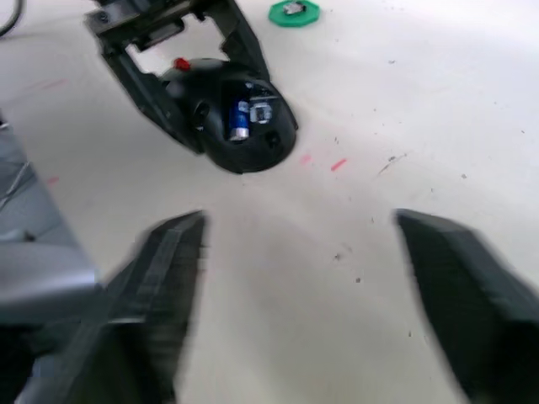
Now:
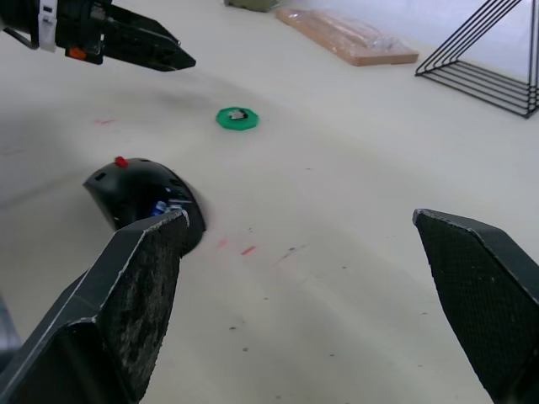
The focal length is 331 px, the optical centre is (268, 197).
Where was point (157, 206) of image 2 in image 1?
[240, 108]
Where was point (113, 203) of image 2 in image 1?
[191, 112]
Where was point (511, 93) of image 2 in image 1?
out of view
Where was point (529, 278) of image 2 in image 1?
on the gripper
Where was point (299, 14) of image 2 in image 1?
out of view
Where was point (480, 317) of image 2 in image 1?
on the gripper
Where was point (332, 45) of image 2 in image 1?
out of view
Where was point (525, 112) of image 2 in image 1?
out of view
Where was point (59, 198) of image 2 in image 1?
[124, 116]
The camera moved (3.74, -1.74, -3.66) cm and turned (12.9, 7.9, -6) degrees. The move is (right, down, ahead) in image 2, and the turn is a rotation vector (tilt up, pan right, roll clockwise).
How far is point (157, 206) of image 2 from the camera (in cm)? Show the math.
In image 1: (240, 108)
Lens distortion: small
Corrected for the turn = (240, 108) rotated by (-12.9, -7.9, 6) degrees = (200, 179)
Shift in x = 200 - 157 = 43 px
Pixels from centre = 200 - 268 = -68 px
Depth = (focal length * move right - pixels from centre * move ahead) / shift = (331 * 3.74 - (-68) * (-3.66)) / 43 = (1237.94 - 248.88) / 43 = 989.06 / 43 = 23.0 cm
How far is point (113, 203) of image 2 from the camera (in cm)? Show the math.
In image 1: (191, 112)
Lens distortion: small
Corrected for the turn = (191, 112) rotated by (-12.9, -7.9, 6) degrees = (150, 177)
Shift in x = 150 - 113 = 37 px
Pixels from centre = 150 - 268 = -118 px
Depth = (focal length * move right - pixels from centre * move ahead) / shift = (331 * 3.74 - (-118) * (-3.66)) / 37 = (1237.94 - 431.88) / 37 = 806.06 / 37 = 21.8 cm
